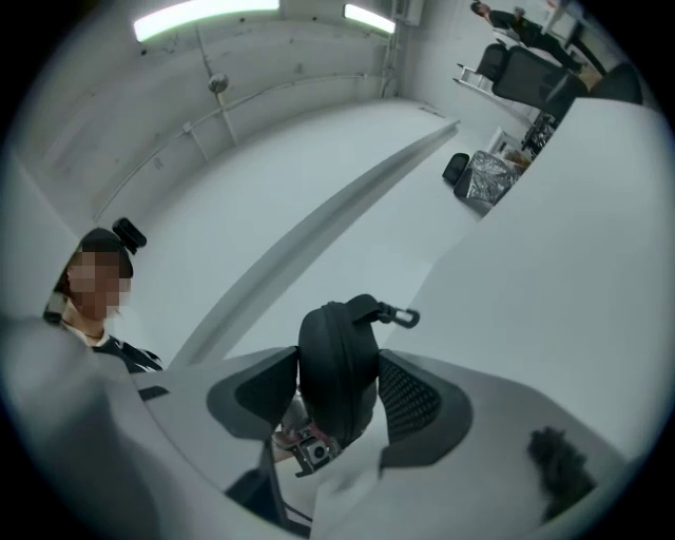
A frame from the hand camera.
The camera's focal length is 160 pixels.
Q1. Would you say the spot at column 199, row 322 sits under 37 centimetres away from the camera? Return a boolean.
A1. False

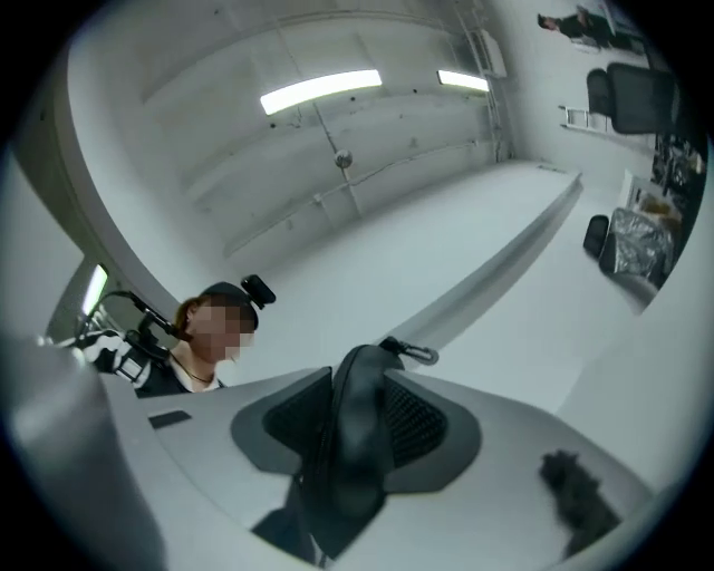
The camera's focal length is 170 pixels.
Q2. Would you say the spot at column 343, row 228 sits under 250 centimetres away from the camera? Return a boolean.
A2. True

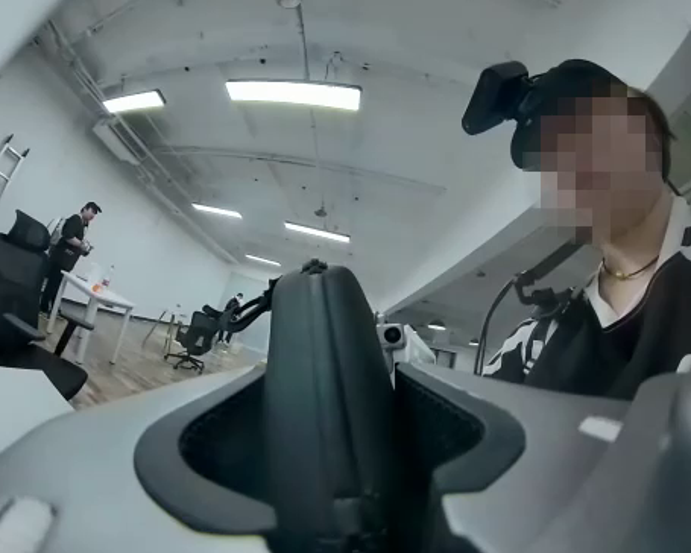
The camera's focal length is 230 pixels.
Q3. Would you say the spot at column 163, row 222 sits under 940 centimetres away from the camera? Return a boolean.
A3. True

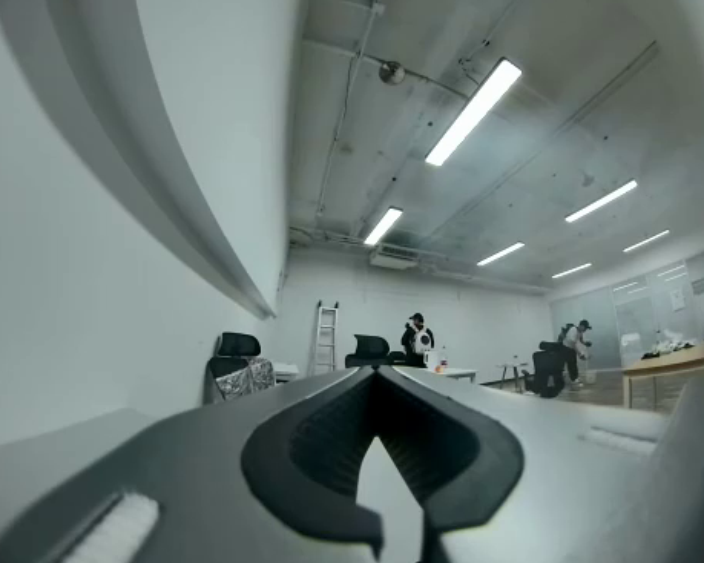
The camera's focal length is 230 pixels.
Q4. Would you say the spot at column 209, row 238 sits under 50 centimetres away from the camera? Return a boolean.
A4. False

